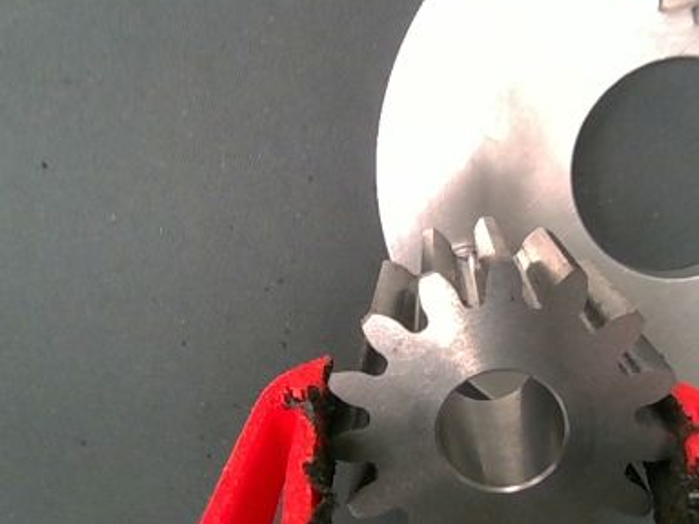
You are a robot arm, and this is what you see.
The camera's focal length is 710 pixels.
Query: Estimate how far from the lens the round plate at <526, 139> is. Measure in inches. No need to be exact.
Result: 6 in
Query: What depth would a depth sensor at the camera report for pixel <141, 242>? Measure in inches. No need to be exact.
Result: 7 in
Query: Work out how far pixel <148, 319> is from the camera's viewpoint. Measure in inches. No need to be exact.
Result: 7 in
Query: Camera-to-pixel <539, 501> range? Measure in inches. No need to be exact.
Result: 3 in
Query: What is the depth value of pixel <235, 262>? Measure in inches. No need to be exact.
Result: 7 in
Query: which is deeper pixel <162, 273> or pixel <574, 284>
Result: pixel <162, 273>
Query: please estimate depth for pixel <228, 426>
Measure in inches. No need to be exact.
Result: 7 in
Query: how far is pixel <539, 501> from the round plate at <526, 139> in real life
Measure in inches. No need to be exact.
Result: 4 in
